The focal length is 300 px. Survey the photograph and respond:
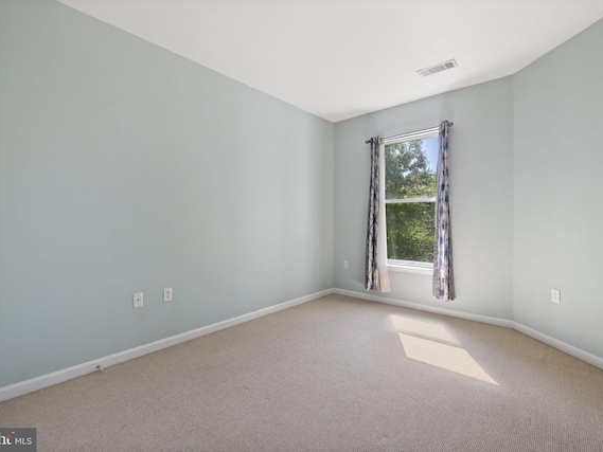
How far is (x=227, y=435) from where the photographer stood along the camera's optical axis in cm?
153

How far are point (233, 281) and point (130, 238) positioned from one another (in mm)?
1110

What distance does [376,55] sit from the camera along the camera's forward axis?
8.76 ft

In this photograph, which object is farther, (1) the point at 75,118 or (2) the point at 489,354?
(2) the point at 489,354

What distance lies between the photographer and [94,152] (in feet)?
7.14

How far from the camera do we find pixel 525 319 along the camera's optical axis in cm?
293

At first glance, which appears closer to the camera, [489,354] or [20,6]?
[20,6]

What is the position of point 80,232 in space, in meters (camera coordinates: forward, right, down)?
(2.11, -1.57, 0.05)

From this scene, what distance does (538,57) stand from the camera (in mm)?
2739

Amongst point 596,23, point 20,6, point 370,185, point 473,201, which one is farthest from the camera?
point 370,185

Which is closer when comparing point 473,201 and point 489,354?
point 489,354

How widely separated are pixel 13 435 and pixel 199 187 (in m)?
2.00

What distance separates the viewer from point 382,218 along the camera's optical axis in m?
3.98

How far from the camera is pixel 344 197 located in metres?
4.42

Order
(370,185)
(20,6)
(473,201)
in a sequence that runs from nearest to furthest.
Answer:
(20,6)
(473,201)
(370,185)

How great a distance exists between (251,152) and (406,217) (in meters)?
2.15

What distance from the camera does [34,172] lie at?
6.32 ft

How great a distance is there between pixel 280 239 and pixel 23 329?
7.83ft

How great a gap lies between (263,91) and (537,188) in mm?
2986

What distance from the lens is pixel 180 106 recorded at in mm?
2680

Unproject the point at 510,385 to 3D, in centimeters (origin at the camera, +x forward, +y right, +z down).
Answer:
(199, 140, 108)

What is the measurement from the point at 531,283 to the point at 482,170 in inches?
48.6

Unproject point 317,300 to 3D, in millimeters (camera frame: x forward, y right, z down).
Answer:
(4159, 223, 1042)
